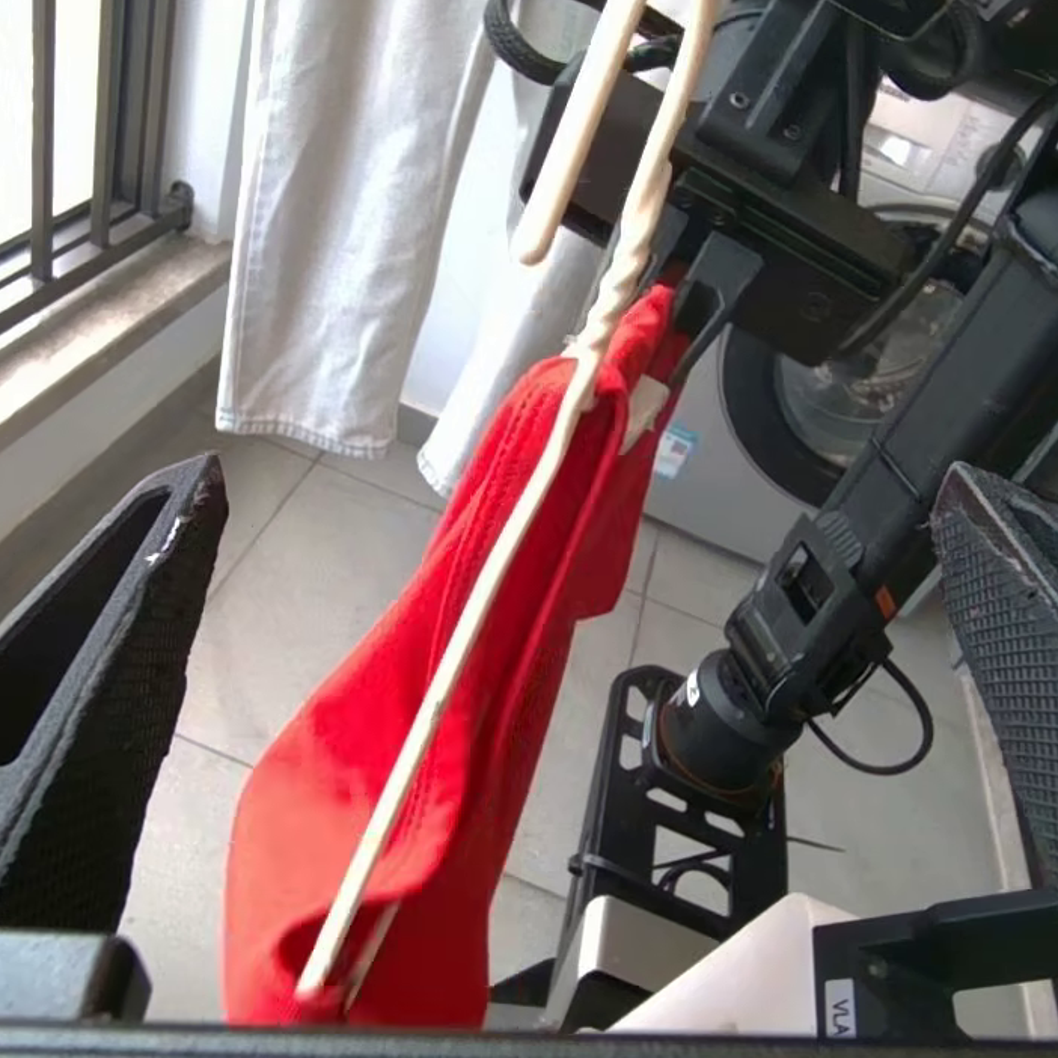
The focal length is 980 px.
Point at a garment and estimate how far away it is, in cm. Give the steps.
Position in the image: (369, 53)
Edges: (240, 197), (447, 216)
Span in pixels = √((447 − 240)² + (216 − 197)²) = 208 px
Real span ≈ 19.4 cm
Distance from the camera = focal length × real span / span in pixels = 980 × 19.4 / 208 = 91.4 cm
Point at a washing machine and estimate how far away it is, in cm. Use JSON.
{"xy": [772, 422], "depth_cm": 154.7}
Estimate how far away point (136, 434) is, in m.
1.492
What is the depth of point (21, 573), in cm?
131.2
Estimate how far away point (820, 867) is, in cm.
135.0
